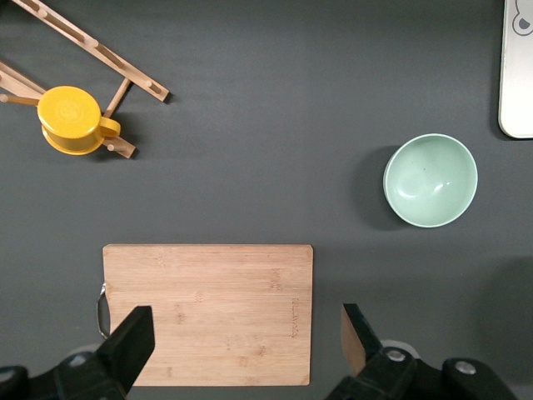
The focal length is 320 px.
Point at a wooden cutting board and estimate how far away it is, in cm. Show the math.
Pixel: (230, 304)
Edges: (110, 315), (311, 315)
Size in pixels = 311 − 110 = 201 px
Physical size ≈ 32.5 cm
Distance = focal length × physical size ÷ size in pixels = 320 × 32.5 ÷ 201 = 51.7 cm
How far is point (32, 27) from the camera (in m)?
0.472
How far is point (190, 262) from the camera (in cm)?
51.0
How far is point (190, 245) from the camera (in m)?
0.510
